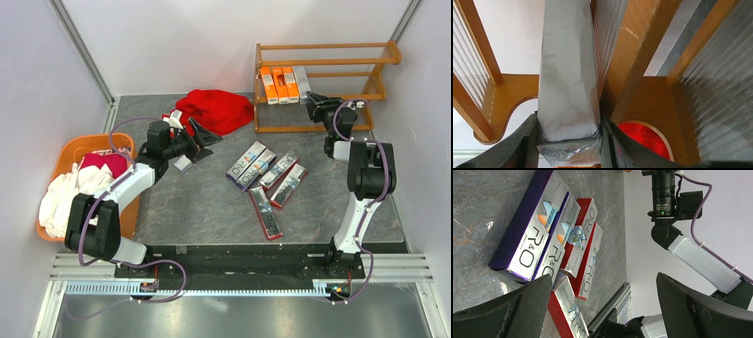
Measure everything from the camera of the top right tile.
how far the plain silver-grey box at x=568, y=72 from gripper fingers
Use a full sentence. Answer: The plain silver-grey box at x=568, y=72 sits 1.1 inches from the gripper's fingertips.
